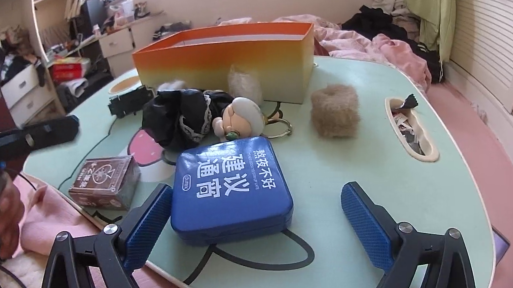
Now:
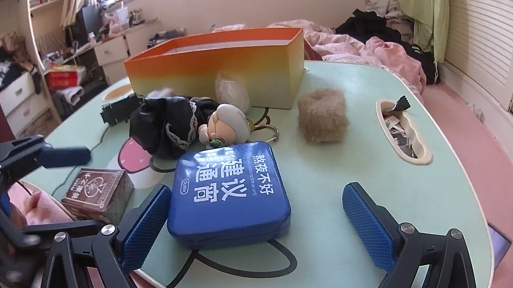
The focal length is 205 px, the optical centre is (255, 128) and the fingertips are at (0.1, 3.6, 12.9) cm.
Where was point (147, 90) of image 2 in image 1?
[156, 82]
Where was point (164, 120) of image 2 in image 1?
[177, 112]
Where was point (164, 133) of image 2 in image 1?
[178, 126]
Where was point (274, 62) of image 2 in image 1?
[288, 57]
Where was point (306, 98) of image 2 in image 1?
[318, 93]
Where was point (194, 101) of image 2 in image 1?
[207, 94]
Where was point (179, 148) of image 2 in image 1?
[192, 141]
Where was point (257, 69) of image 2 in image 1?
[270, 63]
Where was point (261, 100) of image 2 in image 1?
[273, 94]
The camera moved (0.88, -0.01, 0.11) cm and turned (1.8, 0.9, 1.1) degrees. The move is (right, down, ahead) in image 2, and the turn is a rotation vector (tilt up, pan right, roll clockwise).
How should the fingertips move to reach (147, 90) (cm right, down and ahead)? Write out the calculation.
In image 1: (156, 82)
Lens distortion: too large to triangulate
Depth by eye ≈ 26.3 cm
Right of the camera ≈ -15.7 cm
Down from the camera ≈ -5.6 cm
Offset = (right, down, depth) - fingertips = (-15.7, -5.6, 26.3) - (0.1, 3.6, 12.9) = (-15.8, -9.2, 13.4) cm
Is that point where the fingertips would close? no
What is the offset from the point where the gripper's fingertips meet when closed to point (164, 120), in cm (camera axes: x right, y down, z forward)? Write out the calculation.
In image 1: (177, 112)
Lens distortion: small
Without the rotation = (177, 112) rotated by (-1.8, -0.9, -1.1) degrees = (173, 120)
Shift in x = 173 - 164 = 9 px, too small to triangulate
Depth by eye ≈ 15.4 cm
Right of the camera ≈ -7.4 cm
Down from the camera ≈ -0.7 cm
Offset = (right, down, depth) - fingertips = (-7.4, -0.7, 15.4) - (0.1, 3.6, 12.9) = (-7.5, -4.3, 2.5) cm
Is that point where the fingertips would close? no
